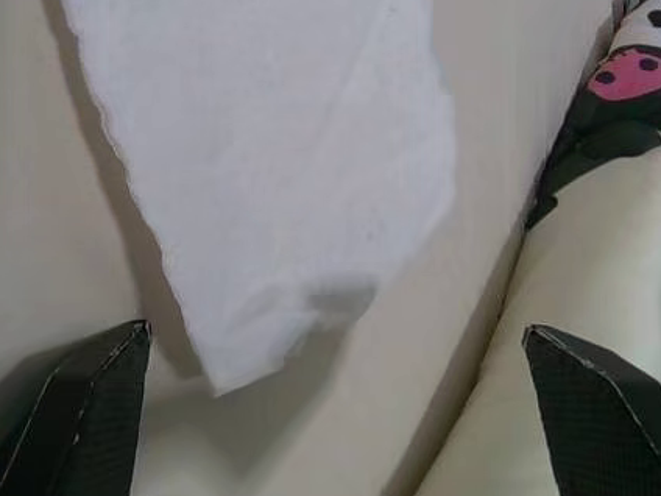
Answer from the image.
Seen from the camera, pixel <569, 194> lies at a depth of twenty-eight centimetres.
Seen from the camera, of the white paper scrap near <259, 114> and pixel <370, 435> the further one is pixel <370, 435>.
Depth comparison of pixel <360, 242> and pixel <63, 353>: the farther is pixel <360, 242>.
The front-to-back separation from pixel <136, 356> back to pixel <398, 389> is nine centimetres.
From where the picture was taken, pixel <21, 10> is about eight centimetres away.
